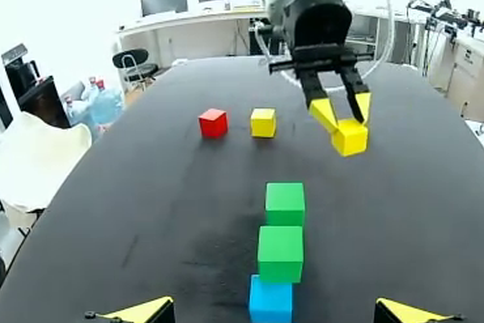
Would a robot that picked up the blue cube at (x=270, y=300) and carried it to the plain yellow cube at (x=352, y=134) need to move it farther from the camera or closer to the camera? farther
Determine if the plain yellow cube at (x=352, y=134) sits right or left of the green cube at (x=279, y=242) in the picture. right
As the frame is displayed, does the blue cube at (x=270, y=300) sit down or up from the plain yellow cube at (x=352, y=134)? down
Compared with the blue cube at (x=270, y=300), is the plain yellow cube at (x=352, y=134) further right or left in the photo? right
Starting from the green cube at (x=279, y=242), which way in the image do you go to reach the blue cube at (x=270, y=300): up or down? down
Does the green cube at (x=279, y=242) span more than 4.2 cm in width? True or false? false
Is the plain yellow cube at (x=352, y=134) at a larger or smaller distance from the camera than the green cube at (x=279, y=242)? Say farther or closer. farther
